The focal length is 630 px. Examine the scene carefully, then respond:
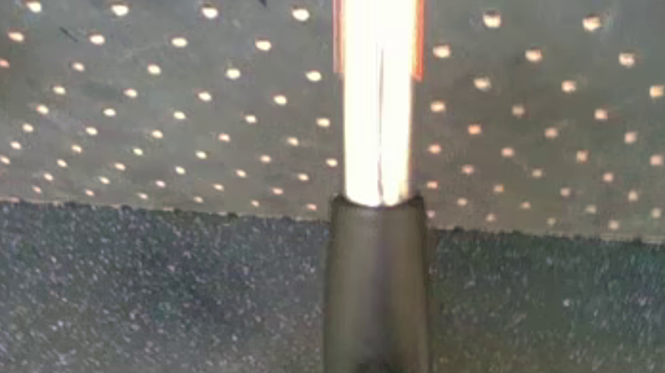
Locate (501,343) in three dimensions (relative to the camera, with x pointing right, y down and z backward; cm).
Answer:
(7.0, 6.5, -25.3)

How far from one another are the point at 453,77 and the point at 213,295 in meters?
0.15

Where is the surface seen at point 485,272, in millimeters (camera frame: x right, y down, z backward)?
(67, 38, -267)

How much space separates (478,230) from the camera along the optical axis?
27.4 cm

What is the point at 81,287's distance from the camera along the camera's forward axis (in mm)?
290

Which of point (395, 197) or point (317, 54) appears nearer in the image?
point (395, 197)

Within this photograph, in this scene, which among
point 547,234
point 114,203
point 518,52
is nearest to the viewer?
point 518,52

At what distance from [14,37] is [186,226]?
11.7cm

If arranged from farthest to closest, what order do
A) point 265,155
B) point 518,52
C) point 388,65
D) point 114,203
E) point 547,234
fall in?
point 114,203 → point 547,234 → point 265,155 → point 518,52 → point 388,65

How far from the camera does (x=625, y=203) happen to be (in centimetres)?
23.8

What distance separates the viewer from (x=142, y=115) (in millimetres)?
232

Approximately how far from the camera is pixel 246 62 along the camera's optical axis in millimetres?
197

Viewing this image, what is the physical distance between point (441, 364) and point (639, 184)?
0.10 metres

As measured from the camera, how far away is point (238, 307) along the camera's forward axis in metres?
0.28

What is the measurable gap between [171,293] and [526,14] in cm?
19.5

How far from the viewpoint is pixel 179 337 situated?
0.898 ft

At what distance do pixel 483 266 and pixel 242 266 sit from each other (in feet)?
0.35

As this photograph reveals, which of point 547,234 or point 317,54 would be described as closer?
point 317,54

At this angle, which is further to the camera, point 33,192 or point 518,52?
point 33,192

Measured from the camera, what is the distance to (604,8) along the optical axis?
6.16 inches

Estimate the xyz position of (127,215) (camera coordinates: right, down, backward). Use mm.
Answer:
(-96, 14, -304)

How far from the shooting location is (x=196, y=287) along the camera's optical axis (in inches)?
11.13

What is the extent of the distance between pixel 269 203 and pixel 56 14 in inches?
4.66
